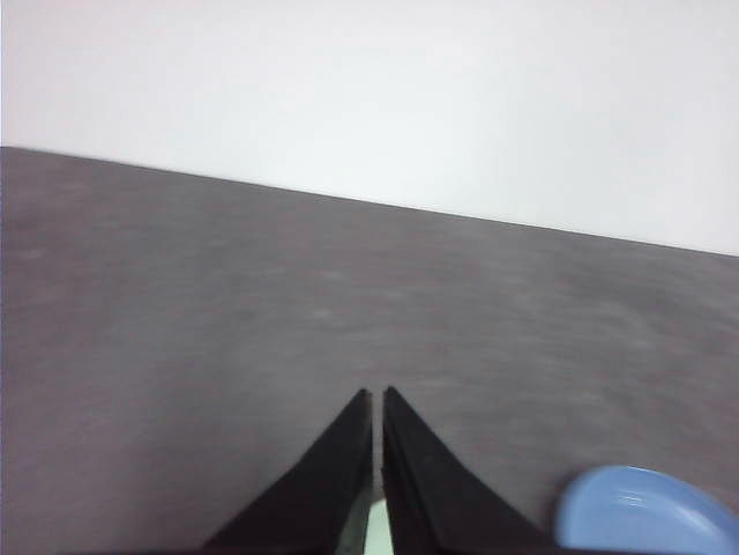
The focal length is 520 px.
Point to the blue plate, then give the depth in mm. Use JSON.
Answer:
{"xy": [646, 515], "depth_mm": 449}

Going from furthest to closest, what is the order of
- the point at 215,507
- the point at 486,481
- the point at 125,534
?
the point at 486,481 > the point at 215,507 > the point at 125,534

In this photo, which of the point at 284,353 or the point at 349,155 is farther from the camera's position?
the point at 349,155

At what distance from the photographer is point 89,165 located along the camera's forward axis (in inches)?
26.48

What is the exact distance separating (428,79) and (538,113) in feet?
0.575

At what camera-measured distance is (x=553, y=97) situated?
2.449 ft

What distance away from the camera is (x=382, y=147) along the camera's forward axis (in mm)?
750

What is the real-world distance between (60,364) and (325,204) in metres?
0.417

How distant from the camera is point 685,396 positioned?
610 mm

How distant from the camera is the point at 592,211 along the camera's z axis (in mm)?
888

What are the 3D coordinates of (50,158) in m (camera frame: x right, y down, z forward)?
(-0.413, -0.150, 0.664)

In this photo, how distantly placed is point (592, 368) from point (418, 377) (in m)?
0.226

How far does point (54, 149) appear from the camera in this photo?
67.4cm

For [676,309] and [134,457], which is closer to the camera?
[134,457]

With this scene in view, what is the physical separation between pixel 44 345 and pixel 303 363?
21.5 cm

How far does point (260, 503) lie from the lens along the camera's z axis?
0.077 metres

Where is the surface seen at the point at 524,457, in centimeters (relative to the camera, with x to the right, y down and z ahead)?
(13.2, 16.2, 47.4)

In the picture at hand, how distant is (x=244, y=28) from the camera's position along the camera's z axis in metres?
0.626
